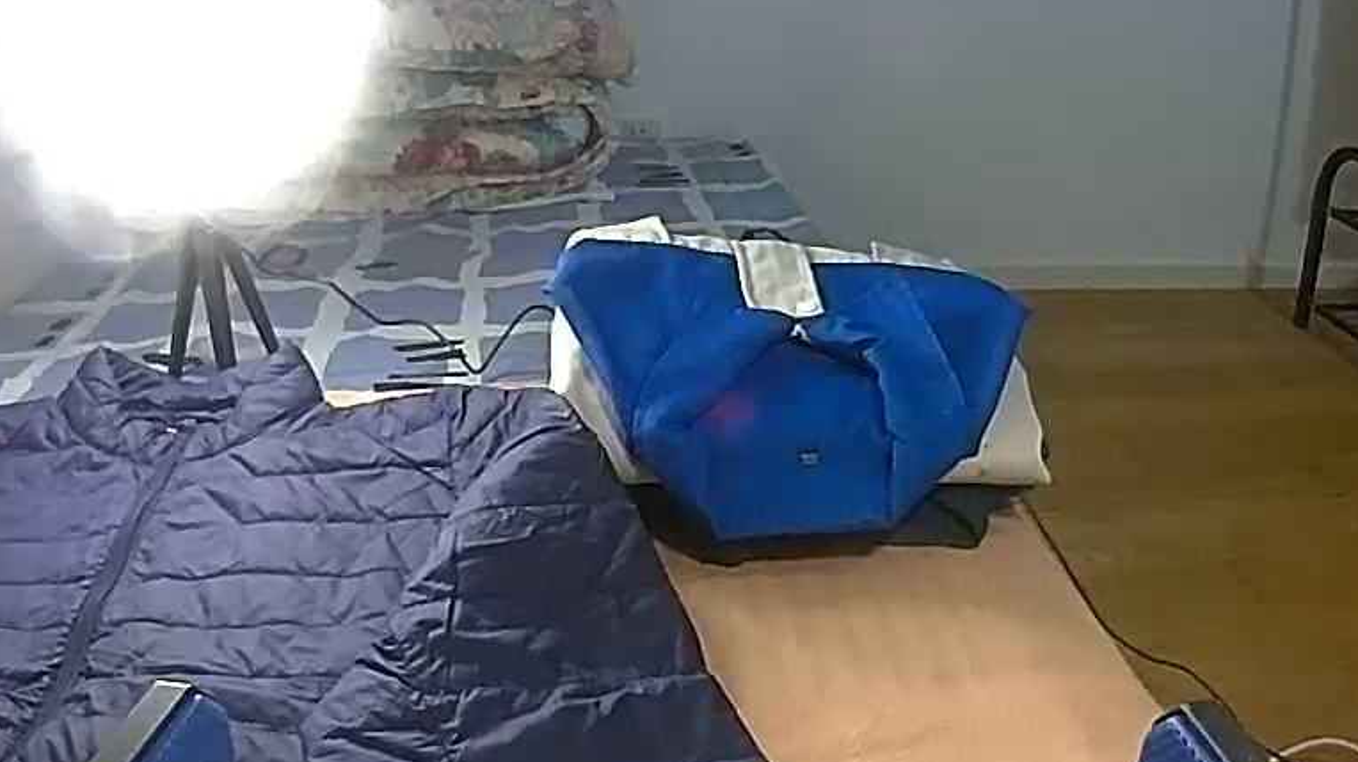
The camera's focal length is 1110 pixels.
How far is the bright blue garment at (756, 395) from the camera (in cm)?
68.2
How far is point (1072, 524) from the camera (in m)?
1.29
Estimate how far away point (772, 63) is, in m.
1.88
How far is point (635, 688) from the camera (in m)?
0.51
